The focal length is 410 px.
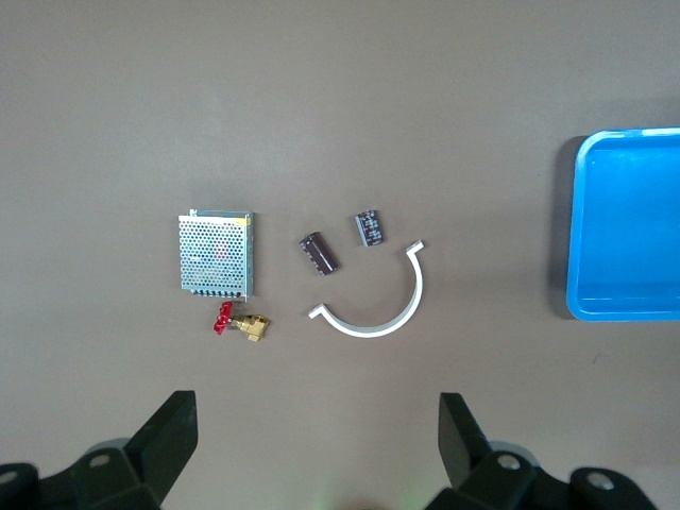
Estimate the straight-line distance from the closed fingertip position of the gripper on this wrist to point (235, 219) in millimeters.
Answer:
456

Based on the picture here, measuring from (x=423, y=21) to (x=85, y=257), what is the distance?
0.613 m

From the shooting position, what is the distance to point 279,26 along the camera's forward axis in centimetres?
56.4

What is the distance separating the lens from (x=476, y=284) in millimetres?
618

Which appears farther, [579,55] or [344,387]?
[344,387]

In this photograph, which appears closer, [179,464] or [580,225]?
[179,464]

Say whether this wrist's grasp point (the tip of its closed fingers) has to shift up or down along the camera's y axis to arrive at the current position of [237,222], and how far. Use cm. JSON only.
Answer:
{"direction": "up", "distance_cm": 11.4}

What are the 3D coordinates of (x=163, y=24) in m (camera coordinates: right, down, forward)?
(-0.253, -0.329, 0.572)

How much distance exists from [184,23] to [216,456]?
2.231ft

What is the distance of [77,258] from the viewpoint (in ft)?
2.122

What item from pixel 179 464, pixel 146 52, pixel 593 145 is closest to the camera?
pixel 179 464

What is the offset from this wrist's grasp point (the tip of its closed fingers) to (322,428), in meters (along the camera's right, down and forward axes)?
(-0.024, 0.218, 0.515)

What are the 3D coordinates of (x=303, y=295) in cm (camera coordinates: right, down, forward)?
(-6.2, 5.6, 63.7)

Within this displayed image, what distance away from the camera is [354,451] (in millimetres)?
684

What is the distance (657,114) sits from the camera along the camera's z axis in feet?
1.830

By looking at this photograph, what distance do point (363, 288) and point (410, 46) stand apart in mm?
348

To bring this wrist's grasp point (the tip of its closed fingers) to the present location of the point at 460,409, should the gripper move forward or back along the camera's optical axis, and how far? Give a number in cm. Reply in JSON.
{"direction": "back", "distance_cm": 3.0}

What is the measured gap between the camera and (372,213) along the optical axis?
0.586 metres

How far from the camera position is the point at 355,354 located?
2.135ft

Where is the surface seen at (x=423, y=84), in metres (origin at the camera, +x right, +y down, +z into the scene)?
(0.111, -0.242, 0.568)

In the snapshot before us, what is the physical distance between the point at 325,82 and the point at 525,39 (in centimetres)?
27.5

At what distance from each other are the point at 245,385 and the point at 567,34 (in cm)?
69.6

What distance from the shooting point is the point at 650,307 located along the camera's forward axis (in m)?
0.587

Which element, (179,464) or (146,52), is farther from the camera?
(146,52)

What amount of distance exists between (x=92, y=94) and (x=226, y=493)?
682 mm

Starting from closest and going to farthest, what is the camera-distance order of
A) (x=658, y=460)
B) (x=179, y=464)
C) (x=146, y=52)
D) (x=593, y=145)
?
1. (x=179, y=464)
2. (x=593, y=145)
3. (x=146, y=52)
4. (x=658, y=460)

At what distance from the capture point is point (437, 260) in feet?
2.016
